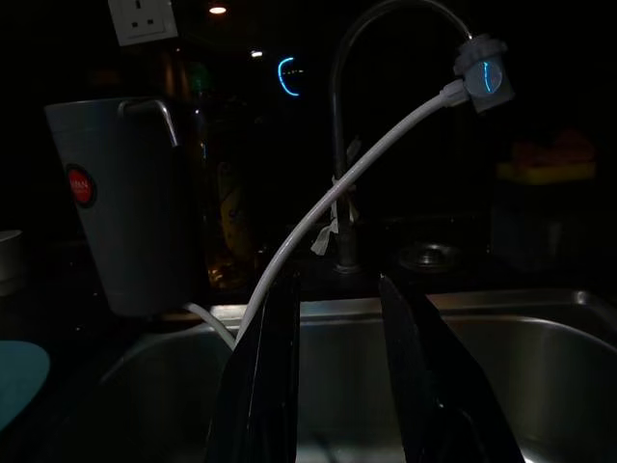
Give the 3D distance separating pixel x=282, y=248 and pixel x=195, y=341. approx. 18.3 centimeters
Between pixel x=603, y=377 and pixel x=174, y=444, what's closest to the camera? pixel x=603, y=377
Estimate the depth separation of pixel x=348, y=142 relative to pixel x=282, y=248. approx. 10.8 centimeters
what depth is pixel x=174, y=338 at approx. 44.0 centimeters
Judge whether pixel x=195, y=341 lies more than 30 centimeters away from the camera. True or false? true
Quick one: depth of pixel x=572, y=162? approx. 39.6 centimeters
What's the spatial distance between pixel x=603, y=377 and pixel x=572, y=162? approx. 20.9 centimeters
